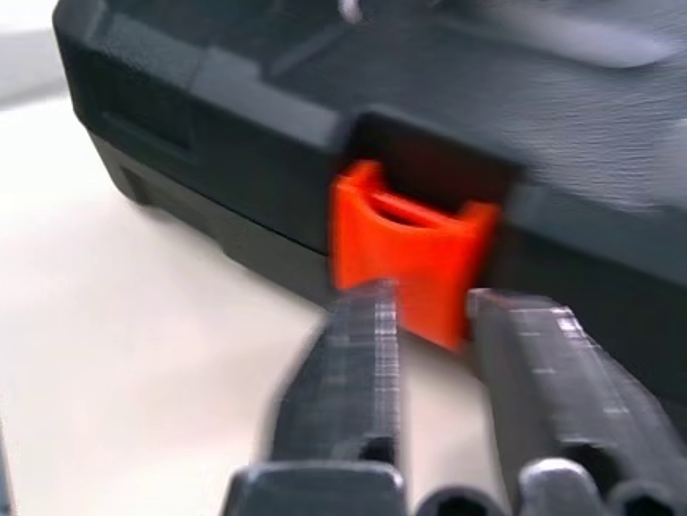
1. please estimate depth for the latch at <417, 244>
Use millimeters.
122 millimeters
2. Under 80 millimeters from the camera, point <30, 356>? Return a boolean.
false
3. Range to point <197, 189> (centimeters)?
15.6 centimeters
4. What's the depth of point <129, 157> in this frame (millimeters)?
167 millimeters
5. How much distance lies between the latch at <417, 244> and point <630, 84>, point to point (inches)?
2.4 inches
